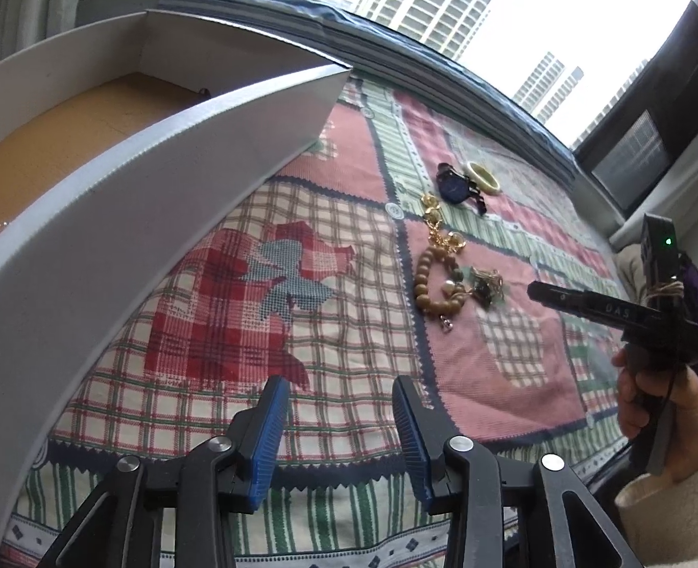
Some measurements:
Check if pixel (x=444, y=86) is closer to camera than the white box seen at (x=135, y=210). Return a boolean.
False
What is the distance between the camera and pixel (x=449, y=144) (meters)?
Roughly 0.532 m
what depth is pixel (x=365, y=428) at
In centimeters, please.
Roughly 16.7 cm
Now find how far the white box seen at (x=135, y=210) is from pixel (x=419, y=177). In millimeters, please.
Roughly 354 mm
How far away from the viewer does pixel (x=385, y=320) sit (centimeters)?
Roughly 22.8 cm
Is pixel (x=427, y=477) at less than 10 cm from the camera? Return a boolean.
True
